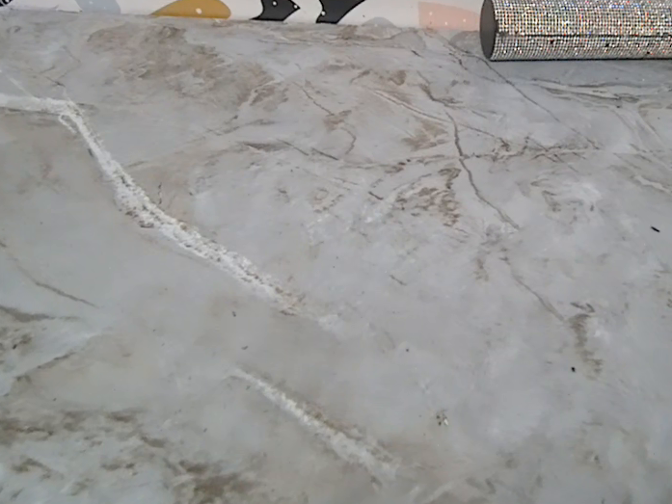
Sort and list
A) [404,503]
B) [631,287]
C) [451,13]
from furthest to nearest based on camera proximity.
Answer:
[451,13], [631,287], [404,503]

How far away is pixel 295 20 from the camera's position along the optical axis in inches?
19.18

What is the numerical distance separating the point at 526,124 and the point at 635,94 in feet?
0.28

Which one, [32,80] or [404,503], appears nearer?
[404,503]

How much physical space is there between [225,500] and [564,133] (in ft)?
0.81

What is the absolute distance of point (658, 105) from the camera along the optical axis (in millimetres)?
361

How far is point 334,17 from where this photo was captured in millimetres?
482

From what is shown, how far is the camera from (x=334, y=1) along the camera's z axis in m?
0.47

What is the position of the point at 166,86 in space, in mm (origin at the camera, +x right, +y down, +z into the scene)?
(-90, -89, 386)

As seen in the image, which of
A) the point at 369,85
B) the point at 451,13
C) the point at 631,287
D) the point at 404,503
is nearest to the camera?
the point at 404,503

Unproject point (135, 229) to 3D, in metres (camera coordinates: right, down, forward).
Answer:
(-0.081, -0.011, 0.300)

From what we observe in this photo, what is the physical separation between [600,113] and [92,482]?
0.986ft

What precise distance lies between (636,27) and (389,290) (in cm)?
25.5

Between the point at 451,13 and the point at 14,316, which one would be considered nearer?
the point at 14,316

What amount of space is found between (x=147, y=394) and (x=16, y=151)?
16.3 cm

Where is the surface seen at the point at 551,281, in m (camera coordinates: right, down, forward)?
(0.093, 0.012, 0.266)

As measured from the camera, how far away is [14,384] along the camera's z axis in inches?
9.76

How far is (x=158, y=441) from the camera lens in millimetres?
227

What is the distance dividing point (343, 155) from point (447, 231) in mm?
73

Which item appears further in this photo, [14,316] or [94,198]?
[94,198]

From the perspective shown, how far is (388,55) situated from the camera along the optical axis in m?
0.41

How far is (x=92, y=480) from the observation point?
220mm

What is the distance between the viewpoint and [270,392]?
0.779ft
